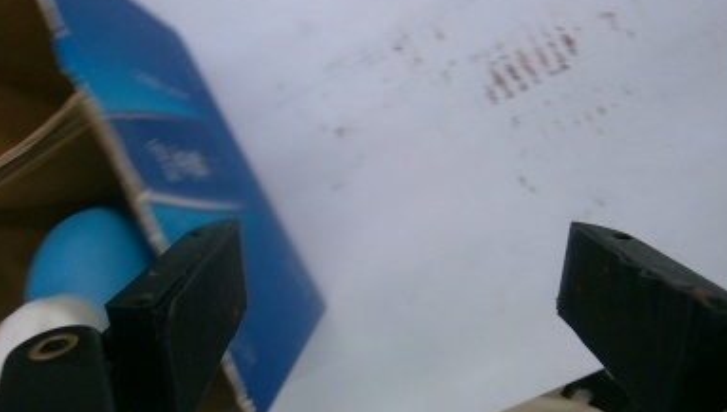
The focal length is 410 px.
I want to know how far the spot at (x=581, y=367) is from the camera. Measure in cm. 32.1 cm
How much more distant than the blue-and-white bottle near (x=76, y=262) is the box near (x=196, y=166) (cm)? 6.2 cm
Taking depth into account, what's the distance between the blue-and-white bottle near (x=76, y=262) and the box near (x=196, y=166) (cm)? 8.0 cm
